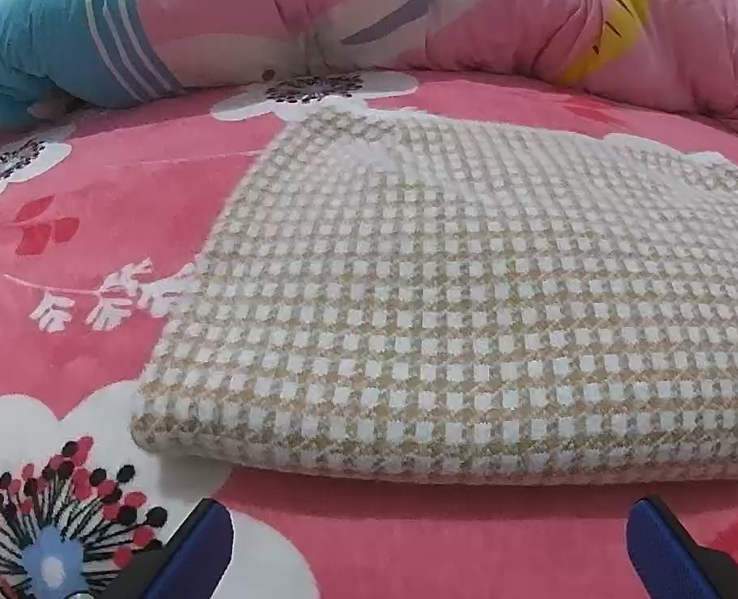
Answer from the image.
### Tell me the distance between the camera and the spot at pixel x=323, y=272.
24.2 cm

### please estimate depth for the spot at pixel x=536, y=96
56.9 cm

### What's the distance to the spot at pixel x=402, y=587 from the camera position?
17.2 cm

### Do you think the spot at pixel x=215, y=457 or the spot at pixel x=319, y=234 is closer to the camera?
the spot at pixel x=215, y=457

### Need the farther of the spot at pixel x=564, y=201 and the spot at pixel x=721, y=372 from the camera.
the spot at pixel x=564, y=201

